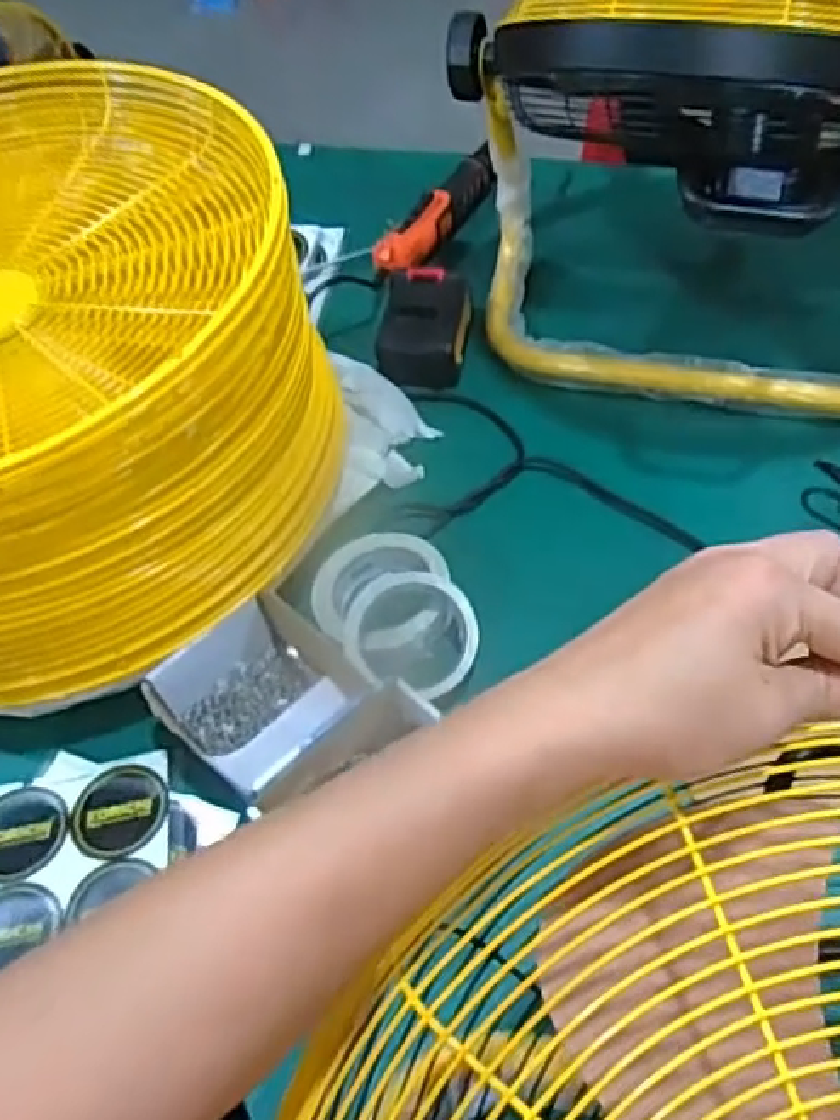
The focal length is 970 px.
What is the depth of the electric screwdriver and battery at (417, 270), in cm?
100.0
